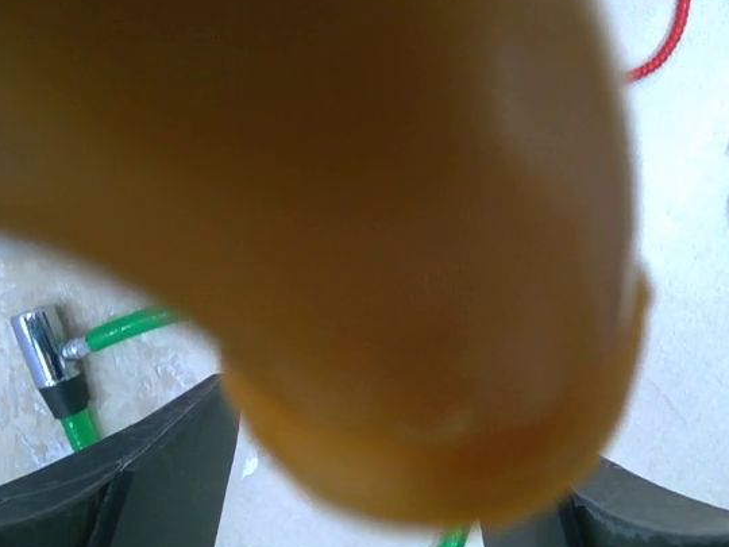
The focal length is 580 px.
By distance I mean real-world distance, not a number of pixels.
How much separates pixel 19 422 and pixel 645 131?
0.37 meters

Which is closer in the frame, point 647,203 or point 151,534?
point 151,534

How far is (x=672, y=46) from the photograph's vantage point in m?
0.28

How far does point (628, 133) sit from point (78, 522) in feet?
0.95

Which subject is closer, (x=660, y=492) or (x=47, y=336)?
(x=660, y=492)

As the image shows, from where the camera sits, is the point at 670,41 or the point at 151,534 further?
the point at 670,41

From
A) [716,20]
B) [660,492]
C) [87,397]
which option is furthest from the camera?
[87,397]

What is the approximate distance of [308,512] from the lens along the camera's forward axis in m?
0.31

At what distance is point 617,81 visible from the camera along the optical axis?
282mm

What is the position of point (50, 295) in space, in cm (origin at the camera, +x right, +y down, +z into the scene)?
(-16.9, 1.2, 31.6)

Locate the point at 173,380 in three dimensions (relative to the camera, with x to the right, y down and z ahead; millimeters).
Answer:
(-103, 58, 314)

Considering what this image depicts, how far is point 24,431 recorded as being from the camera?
32.3 cm

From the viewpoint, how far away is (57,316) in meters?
0.32

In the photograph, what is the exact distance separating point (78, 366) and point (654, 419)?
0.31 metres

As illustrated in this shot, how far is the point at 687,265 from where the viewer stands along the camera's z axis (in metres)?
0.29

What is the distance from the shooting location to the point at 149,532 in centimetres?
8.7

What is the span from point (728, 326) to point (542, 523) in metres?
0.26

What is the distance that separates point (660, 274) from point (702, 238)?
27 millimetres

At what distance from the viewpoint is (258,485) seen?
0.32m

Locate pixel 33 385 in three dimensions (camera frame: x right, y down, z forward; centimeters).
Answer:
(-18.2, 6.2, 32.1)

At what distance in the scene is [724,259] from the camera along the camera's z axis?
0.28 m

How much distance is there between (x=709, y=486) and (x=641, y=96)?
204 millimetres

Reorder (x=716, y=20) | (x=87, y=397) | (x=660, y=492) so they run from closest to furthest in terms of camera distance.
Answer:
(x=660, y=492), (x=716, y=20), (x=87, y=397)
